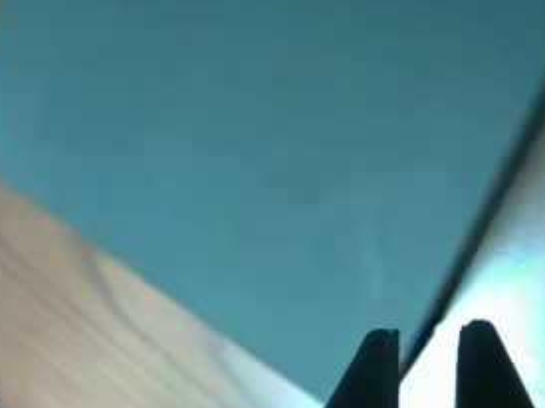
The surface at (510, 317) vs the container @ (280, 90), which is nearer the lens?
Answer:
The container @ (280, 90) is the nearer one.
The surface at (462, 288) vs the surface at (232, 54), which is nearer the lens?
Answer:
The surface at (232, 54) is the nearer one.
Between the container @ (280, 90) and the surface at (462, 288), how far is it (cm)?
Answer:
Approximately 13.3 centimetres.
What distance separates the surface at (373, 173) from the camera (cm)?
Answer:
It's roughly 19.4 centimetres from the lens.
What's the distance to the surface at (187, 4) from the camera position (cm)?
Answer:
Looks like 21.4 centimetres.
